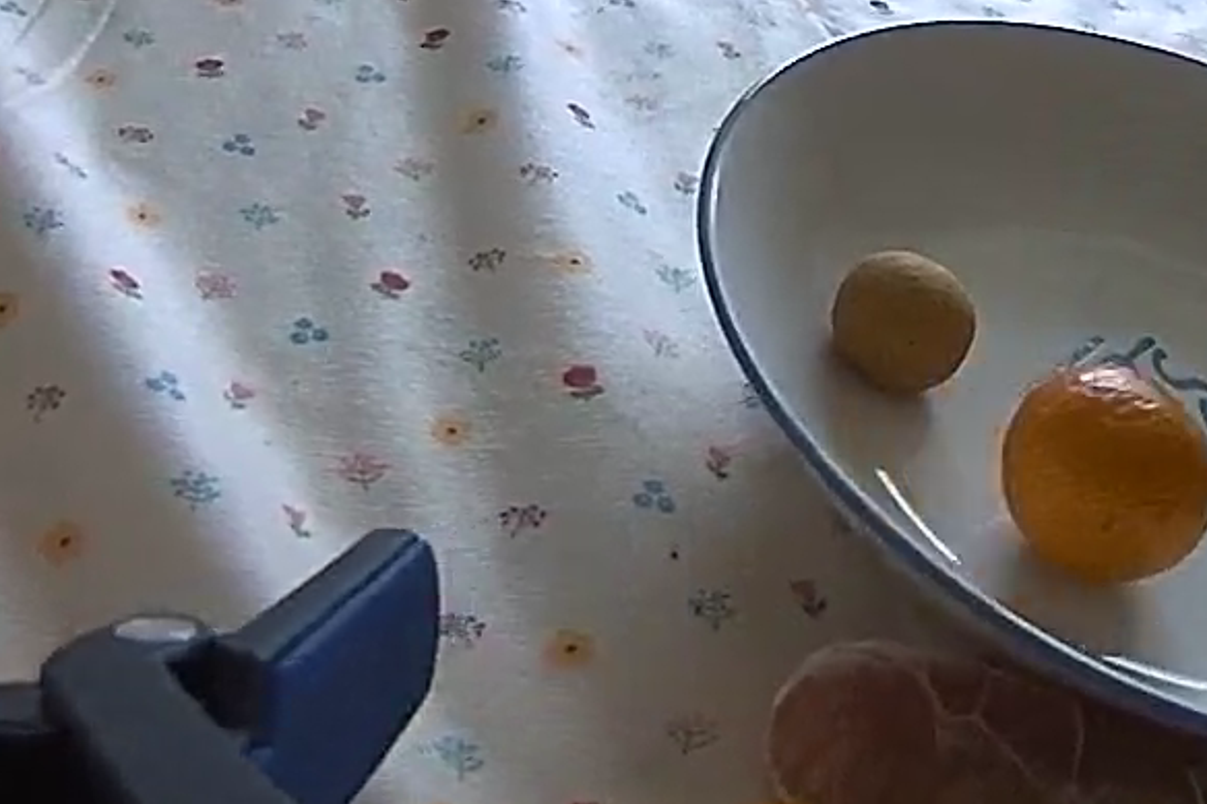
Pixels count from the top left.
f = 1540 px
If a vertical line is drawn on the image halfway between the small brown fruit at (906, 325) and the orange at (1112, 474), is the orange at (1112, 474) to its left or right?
right
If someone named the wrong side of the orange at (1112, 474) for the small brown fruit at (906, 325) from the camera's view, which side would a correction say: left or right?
left
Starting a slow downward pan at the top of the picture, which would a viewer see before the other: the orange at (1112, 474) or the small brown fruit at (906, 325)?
the small brown fruit
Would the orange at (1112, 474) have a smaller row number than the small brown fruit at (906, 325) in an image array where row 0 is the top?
no
